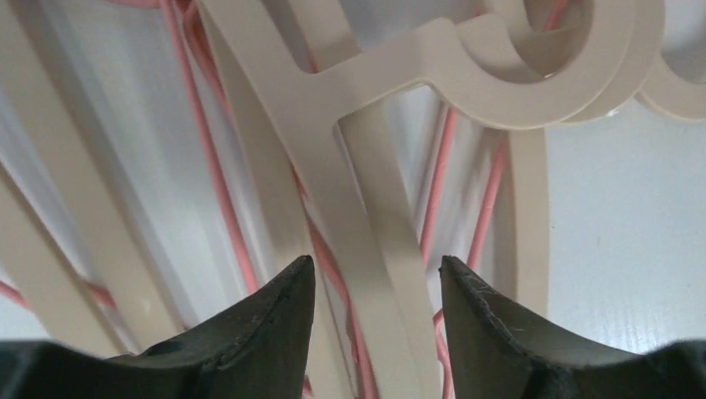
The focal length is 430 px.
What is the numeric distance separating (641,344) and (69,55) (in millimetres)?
277

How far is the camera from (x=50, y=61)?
0.167 m

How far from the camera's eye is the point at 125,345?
17.5 centimetres

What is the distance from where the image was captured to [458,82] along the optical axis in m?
0.151

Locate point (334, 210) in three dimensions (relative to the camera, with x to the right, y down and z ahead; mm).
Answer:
(-6, 4, 153)

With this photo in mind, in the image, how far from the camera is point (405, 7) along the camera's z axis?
0.174 meters

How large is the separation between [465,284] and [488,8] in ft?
0.359

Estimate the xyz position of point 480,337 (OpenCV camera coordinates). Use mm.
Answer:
(26, 28, 86)

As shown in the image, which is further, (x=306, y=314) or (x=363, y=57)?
(x=363, y=57)

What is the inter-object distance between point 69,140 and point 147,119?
1.14 inches

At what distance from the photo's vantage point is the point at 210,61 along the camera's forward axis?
6.70 inches

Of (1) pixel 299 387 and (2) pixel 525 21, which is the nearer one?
(1) pixel 299 387

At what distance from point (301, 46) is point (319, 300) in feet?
0.317

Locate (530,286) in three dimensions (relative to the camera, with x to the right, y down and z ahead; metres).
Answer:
(0.078, 0.038, 0.184)

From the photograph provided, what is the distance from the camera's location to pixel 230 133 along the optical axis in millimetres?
174

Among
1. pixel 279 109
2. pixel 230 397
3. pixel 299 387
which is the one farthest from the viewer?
pixel 279 109

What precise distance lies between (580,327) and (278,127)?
0.540 feet

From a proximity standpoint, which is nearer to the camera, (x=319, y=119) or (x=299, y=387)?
(x=299, y=387)

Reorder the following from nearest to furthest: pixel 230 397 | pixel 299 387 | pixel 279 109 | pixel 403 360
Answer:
1. pixel 230 397
2. pixel 299 387
3. pixel 279 109
4. pixel 403 360

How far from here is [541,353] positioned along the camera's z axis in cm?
6.6

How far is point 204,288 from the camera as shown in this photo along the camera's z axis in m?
0.180

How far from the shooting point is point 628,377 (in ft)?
0.129

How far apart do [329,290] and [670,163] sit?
166 millimetres
